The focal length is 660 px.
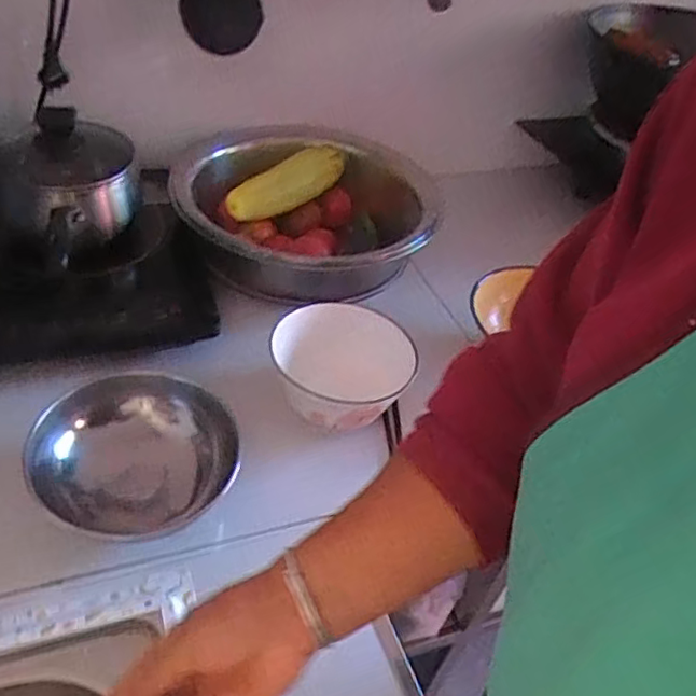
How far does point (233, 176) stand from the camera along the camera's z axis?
3.059 ft

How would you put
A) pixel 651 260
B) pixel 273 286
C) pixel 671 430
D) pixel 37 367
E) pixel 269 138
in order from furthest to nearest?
pixel 269 138 → pixel 273 286 → pixel 37 367 → pixel 651 260 → pixel 671 430

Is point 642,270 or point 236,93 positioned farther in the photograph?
point 236,93

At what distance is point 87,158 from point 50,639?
57.1 cm

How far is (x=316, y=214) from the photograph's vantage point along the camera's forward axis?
3.200ft

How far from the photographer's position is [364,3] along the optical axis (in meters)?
0.866

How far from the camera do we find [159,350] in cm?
75.6

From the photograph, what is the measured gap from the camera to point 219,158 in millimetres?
932

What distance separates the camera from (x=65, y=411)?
60.0 cm

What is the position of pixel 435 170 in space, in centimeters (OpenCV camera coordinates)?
(15.1, -31.3, 118.0)

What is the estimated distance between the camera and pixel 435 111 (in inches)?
42.46

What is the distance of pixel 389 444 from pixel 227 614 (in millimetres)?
328

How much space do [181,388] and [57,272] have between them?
23.9 cm

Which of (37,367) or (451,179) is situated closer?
(37,367)

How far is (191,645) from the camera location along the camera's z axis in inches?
15.28

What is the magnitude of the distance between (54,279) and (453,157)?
0.722 metres

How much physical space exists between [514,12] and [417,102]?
188 mm

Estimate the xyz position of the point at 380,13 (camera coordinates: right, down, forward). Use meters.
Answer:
(0.042, -0.452, 0.891)

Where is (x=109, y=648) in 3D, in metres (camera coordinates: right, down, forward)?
(-0.189, 0.236, 0.511)

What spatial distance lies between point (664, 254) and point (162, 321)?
2.015ft

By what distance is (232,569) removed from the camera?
586 millimetres

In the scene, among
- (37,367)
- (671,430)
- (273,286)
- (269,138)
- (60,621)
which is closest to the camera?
(671,430)

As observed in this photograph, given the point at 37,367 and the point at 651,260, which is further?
the point at 37,367
